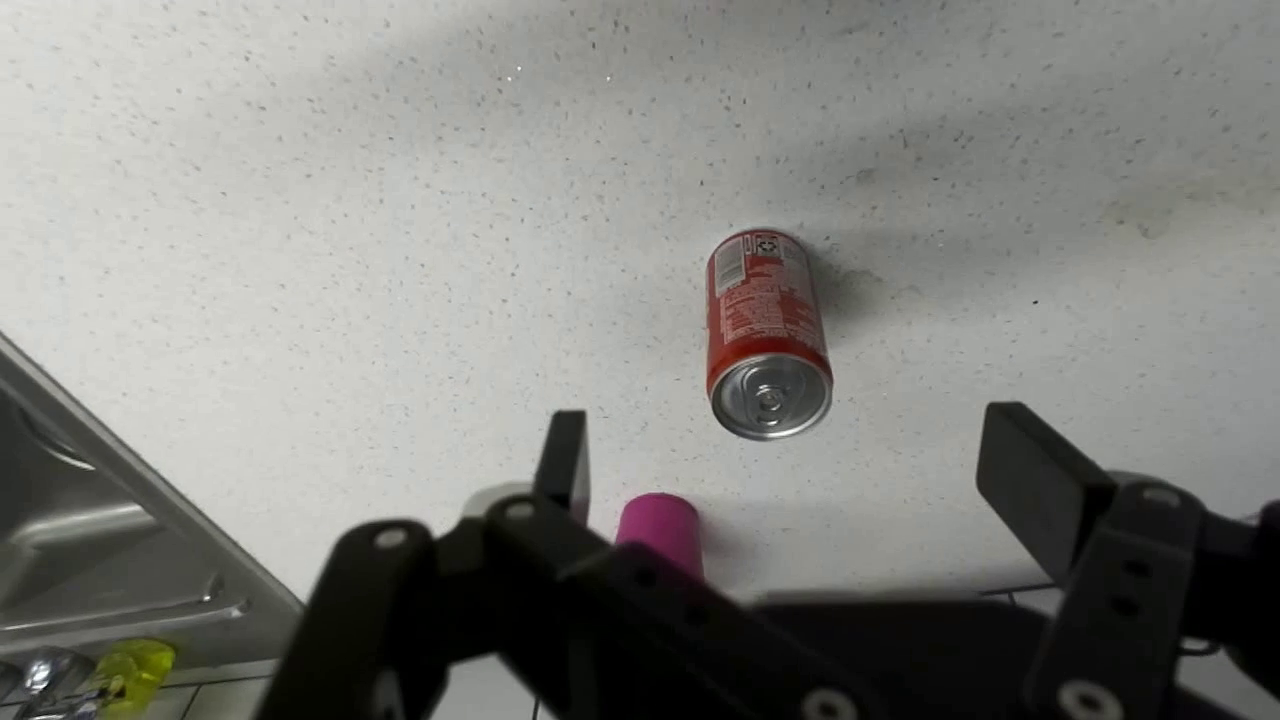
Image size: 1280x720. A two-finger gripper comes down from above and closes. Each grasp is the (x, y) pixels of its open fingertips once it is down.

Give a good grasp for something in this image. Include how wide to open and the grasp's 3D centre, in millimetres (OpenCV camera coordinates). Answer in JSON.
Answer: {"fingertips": [[684, 363], [848, 345]], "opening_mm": 76, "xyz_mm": [56, 2, 343]}

